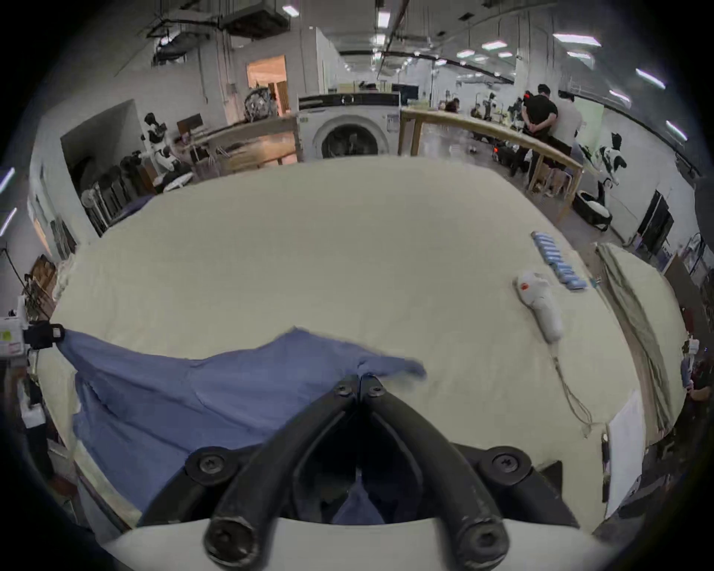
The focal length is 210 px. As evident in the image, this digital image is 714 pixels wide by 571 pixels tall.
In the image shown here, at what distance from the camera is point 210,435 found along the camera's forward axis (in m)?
0.144

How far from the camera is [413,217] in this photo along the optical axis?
439mm

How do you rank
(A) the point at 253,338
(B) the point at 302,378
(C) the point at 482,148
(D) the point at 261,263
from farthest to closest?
1. (C) the point at 482,148
2. (D) the point at 261,263
3. (A) the point at 253,338
4. (B) the point at 302,378

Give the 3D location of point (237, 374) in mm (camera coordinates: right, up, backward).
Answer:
(-145, -109, -217)

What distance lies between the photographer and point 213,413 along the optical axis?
0.160m

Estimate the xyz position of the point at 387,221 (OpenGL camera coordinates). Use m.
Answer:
(0.064, 0.134, -0.429)

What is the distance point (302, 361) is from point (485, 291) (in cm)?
29.2

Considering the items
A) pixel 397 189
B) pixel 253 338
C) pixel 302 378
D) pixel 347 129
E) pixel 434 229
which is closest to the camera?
pixel 302 378

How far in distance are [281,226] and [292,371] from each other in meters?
0.334

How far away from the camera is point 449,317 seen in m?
0.277

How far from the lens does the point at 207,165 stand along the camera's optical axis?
332.1 cm

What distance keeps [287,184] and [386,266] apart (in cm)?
46.3

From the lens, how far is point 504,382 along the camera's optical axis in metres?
0.209

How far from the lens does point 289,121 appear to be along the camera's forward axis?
1.046 m

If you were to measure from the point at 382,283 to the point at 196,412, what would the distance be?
0.985 ft

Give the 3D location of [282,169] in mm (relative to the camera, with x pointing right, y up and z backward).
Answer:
(-289, 451, -711)

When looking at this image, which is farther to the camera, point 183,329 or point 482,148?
point 482,148

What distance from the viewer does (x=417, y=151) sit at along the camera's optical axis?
46.14 inches

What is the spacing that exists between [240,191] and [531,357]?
2.801 ft

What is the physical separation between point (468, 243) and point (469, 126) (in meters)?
1.136

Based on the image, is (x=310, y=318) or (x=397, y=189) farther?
(x=397, y=189)

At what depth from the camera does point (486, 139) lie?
13.604 feet

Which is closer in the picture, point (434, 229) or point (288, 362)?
point (288, 362)
